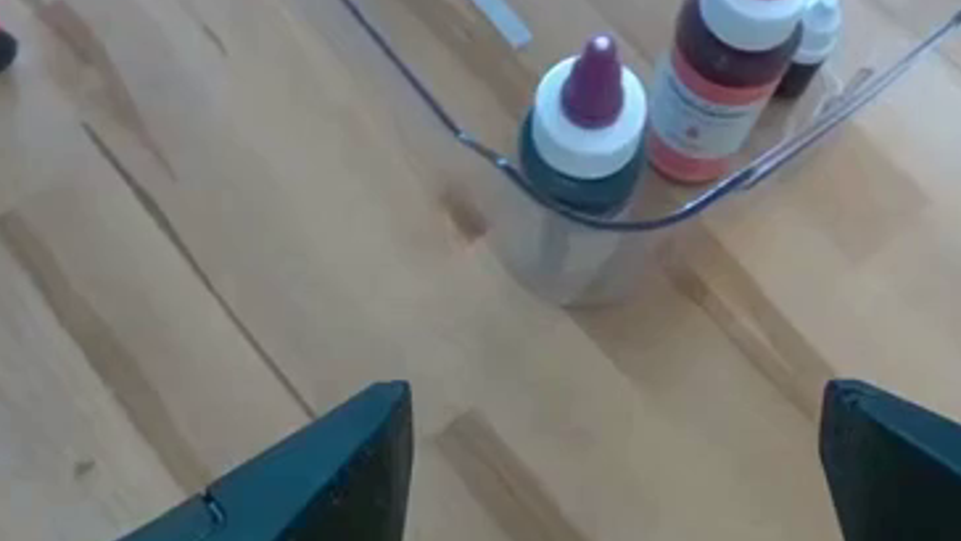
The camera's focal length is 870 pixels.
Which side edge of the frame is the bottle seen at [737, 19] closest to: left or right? right
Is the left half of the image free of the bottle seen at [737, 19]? yes
